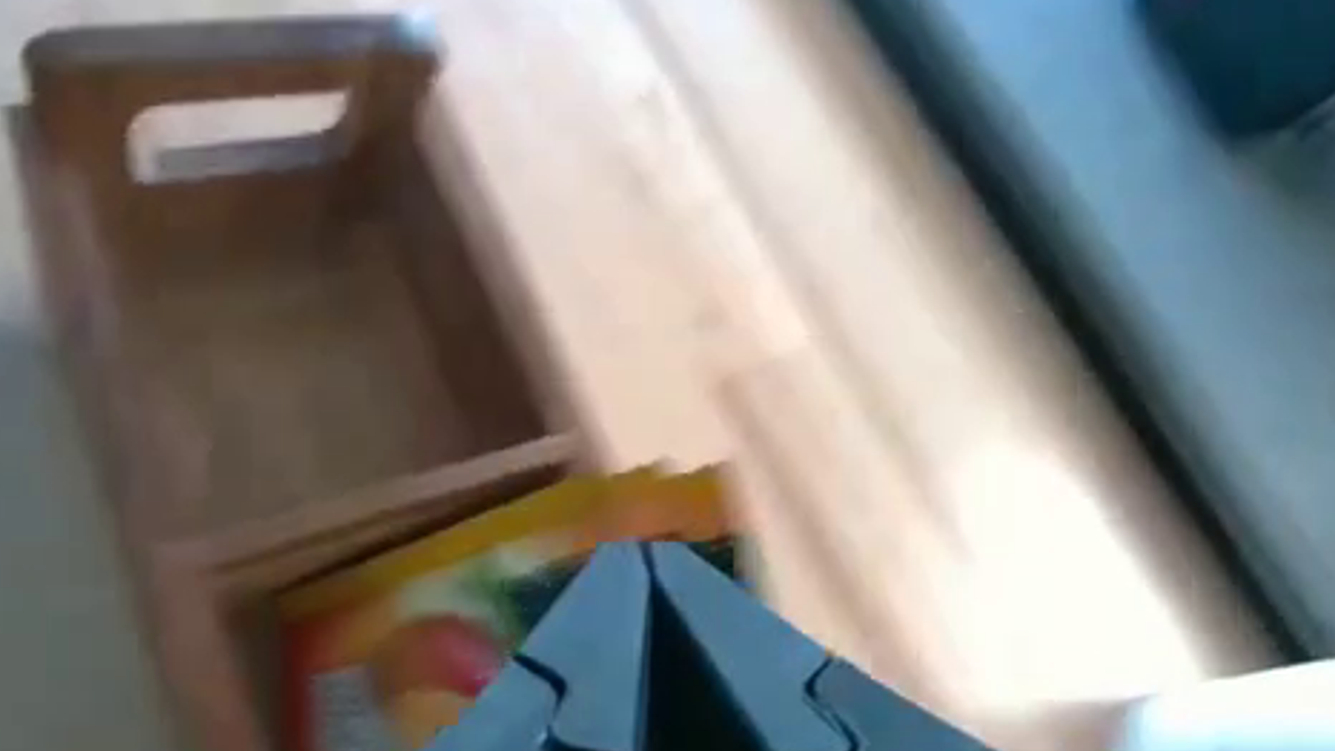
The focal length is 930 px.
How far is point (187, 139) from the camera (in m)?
0.21
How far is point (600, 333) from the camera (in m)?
0.24
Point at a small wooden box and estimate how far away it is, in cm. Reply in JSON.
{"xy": [305, 359], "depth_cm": 20.1}
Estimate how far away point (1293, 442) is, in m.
1.78
